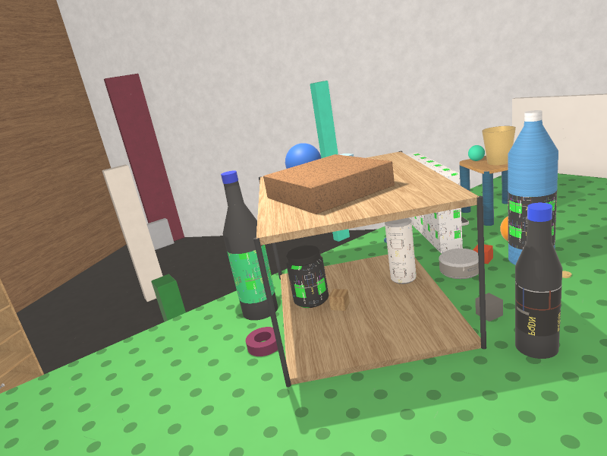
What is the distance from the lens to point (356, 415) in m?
0.60

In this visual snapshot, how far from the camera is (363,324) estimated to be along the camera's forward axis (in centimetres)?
78.4

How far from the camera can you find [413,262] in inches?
34.90

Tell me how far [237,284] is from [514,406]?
52.0 centimetres

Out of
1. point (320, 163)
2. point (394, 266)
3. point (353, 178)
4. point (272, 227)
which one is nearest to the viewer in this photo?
point (272, 227)

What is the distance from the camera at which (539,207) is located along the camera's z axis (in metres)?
0.59

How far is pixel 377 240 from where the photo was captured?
1.16m

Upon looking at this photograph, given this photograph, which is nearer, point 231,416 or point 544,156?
point 231,416

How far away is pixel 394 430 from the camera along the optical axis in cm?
56.7

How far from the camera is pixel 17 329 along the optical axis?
1.98 metres

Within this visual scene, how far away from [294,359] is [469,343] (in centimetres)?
28.5

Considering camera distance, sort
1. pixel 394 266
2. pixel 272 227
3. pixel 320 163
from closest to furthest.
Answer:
pixel 272 227 → pixel 320 163 → pixel 394 266

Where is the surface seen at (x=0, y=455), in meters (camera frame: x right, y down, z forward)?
(-0.453, 0.340, 0.644)

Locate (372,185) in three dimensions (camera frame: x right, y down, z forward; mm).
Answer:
(112, -69, 695)

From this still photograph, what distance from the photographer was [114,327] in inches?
104.85

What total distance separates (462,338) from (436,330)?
0.04 m

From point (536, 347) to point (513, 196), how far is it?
13.39 inches

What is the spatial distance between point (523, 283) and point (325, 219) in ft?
0.98

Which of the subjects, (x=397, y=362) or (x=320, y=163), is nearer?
(x=397, y=362)

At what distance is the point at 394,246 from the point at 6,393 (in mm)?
777

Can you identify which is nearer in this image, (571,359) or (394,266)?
(571,359)

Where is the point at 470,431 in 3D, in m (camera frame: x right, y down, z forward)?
(0.212, 0.257, 0.546)

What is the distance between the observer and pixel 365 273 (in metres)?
0.97
